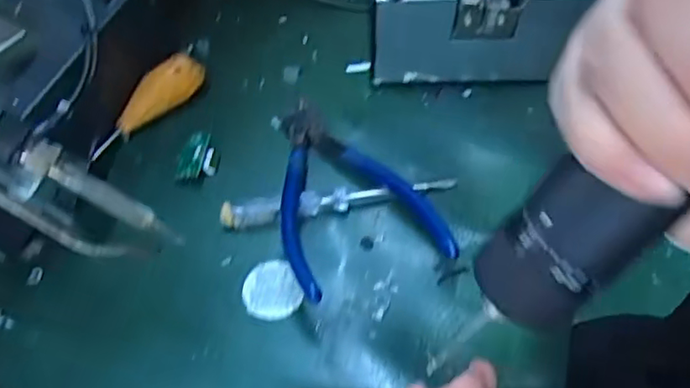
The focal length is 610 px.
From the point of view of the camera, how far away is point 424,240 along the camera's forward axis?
0.36m

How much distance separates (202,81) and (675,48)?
0.31 metres

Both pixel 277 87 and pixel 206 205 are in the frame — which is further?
pixel 277 87

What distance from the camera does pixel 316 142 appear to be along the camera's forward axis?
390 mm

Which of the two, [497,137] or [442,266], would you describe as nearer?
[442,266]

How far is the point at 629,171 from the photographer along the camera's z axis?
147mm

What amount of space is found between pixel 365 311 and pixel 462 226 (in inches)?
3.02

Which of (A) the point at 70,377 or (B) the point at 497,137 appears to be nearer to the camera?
(A) the point at 70,377

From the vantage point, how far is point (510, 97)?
40.8 centimetres

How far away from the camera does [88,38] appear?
0.33m

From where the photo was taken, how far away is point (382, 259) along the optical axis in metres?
0.35

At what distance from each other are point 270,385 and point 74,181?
155 millimetres

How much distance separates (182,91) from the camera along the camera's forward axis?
386 mm

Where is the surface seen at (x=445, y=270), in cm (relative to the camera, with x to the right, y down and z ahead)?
(5.7, 4.3, 34.9)

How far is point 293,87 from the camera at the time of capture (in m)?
0.41

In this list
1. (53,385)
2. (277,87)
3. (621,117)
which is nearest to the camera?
(621,117)

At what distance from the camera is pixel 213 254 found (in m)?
0.35

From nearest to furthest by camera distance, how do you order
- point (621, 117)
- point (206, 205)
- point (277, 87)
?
1. point (621, 117)
2. point (206, 205)
3. point (277, 87)

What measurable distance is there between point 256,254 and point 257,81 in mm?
125

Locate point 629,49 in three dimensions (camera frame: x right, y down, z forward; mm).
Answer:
(67, -34, 143)

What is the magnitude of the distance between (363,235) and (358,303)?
4.2 centimetres

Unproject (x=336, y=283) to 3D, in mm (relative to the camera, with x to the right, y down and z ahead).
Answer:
(-5, 51, 347)
